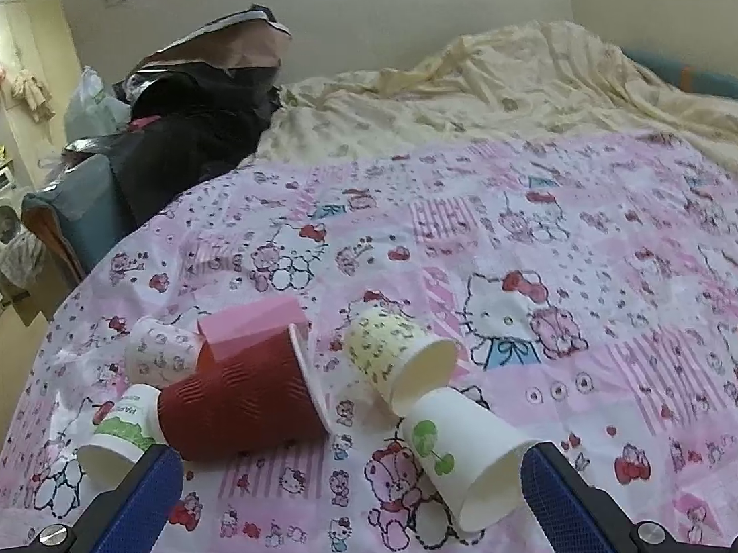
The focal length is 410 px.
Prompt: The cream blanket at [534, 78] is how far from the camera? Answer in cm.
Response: The cream blanket at [534, 78] sits about 106.1 cm away.

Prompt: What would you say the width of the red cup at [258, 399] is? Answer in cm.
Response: 7.0 cm, roughly.

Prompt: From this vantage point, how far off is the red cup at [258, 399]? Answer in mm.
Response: 272 mm, roughly.

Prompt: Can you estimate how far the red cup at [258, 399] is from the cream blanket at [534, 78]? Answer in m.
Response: ~1.335 m

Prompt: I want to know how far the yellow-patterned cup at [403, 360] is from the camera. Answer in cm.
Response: About 28.4 cm.

